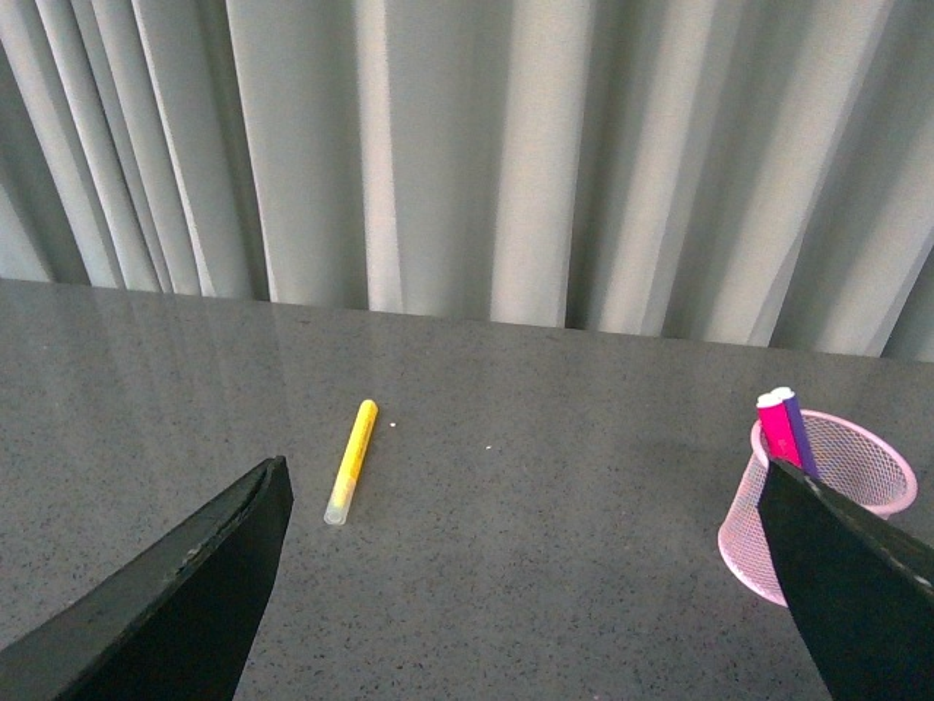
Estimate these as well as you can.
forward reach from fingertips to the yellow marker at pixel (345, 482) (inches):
9.9
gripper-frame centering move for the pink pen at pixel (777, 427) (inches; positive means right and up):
(6.7, -5.1)
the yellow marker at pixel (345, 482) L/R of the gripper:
left
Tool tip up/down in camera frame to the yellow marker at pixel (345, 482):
down
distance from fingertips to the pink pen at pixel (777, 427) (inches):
11.3
